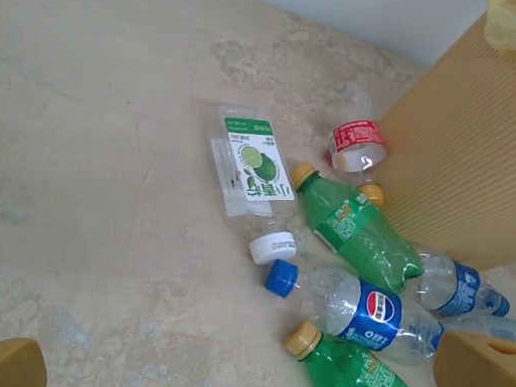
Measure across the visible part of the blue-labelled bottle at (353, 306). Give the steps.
Actual size ≈ 5.1 cm
Endpoints: (340, 336), (365, 282)
Size in the image = √((365 − 340)² + (336 − 282)²) = 60 px
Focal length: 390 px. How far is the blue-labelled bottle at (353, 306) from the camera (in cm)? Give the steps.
Depth = focal length × actual size ÷ size in the image = 390 × 5.1 ÷ 60 = 33.1 cm
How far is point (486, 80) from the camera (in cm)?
34.3
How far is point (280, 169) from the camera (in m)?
0.38
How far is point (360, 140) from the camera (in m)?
0.44
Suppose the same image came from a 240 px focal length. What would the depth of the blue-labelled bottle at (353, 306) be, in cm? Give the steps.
Depth = focal length × actual size ÷ size in the image = 240 × 5.1 ÷ 60 = 20.4 cm
